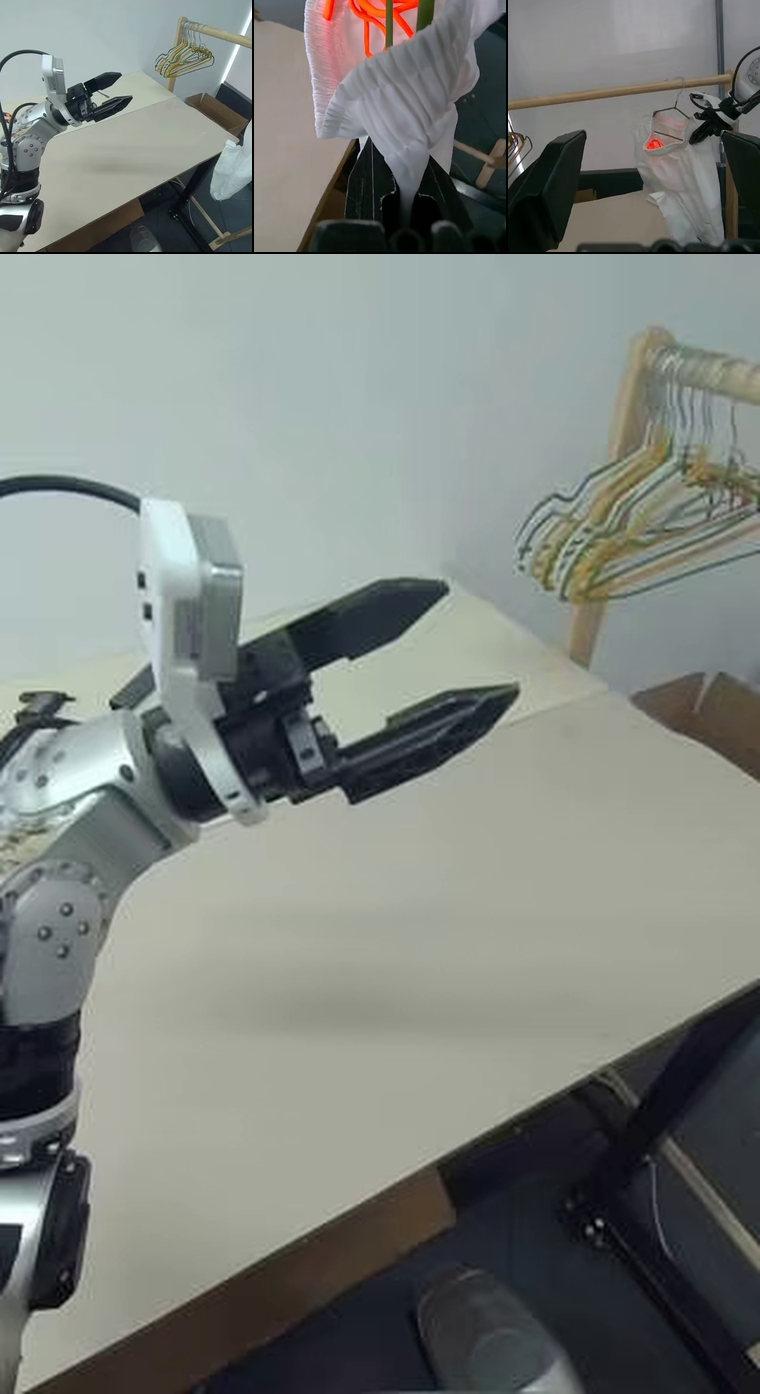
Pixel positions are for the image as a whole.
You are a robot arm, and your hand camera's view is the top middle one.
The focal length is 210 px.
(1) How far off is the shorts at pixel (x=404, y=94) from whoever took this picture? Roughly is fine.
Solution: 0.06 metres
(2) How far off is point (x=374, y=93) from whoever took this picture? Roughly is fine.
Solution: 0.06 metres
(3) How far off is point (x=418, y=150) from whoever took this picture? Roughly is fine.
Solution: 0.06 metres
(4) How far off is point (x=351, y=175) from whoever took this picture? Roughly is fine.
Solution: 0.06 metres
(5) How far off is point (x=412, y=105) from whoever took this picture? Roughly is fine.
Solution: 0.06 metres
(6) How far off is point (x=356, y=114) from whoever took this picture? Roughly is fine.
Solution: 0.07 metres
